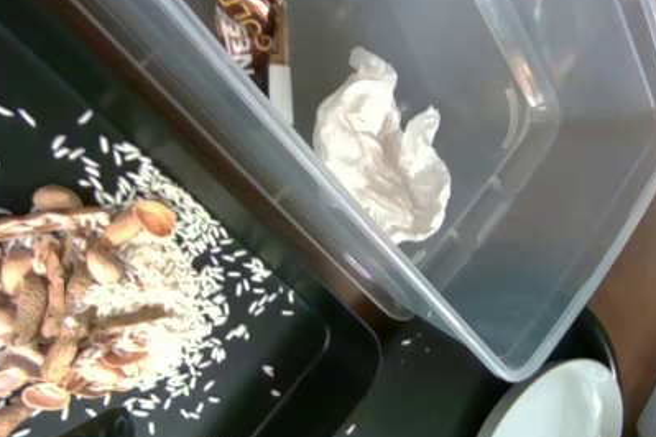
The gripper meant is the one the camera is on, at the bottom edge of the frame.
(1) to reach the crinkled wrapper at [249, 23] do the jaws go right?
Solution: No
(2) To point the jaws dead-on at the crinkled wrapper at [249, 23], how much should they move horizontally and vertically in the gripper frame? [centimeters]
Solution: You'd move 6.2 cm left and 5.8 cm up.
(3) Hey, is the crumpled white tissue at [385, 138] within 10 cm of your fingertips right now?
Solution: No
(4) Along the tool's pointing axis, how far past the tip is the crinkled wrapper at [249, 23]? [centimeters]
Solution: 16.2 cm ahead.
